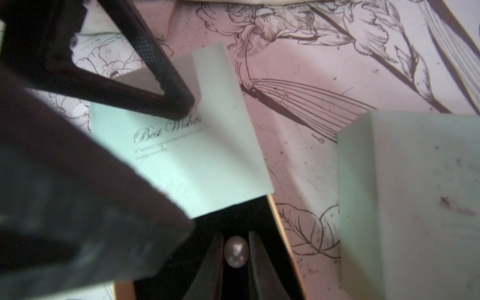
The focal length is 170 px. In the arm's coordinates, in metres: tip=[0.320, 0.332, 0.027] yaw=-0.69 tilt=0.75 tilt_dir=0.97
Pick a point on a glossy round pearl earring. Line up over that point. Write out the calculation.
Glossy round pearl earring: at (235, 251)
Where the gripper would land: (236, 243)
Offset right in the image ≈ 0.001 m
Offset up in the image ≈ -0.001 m
Image right, in the arm's axes = (cos(yaw), sin(yaw)) = (cos(-0.69), sin(-0.69)) = (0.771, -0.637)
Image up, in the arm's axes = (-sin(yaw), cos(yaw)) = (0.637, 0.771)
Move = offset right × image right + offset up × image up = 0.001 × (0.771, -0.637) + (-0.001) × (0.637, 0.771) = (0.000, -0.001) m
Target = tip + move = (0.320, 0.332) + (0.000, -0.001) = (0.320, 0.331) m
Length of the move = √(0.000² + (-0.001)²) = 0.001 m
Lined up already (within 0.02 m)? 0.001 < 0.02, so yes
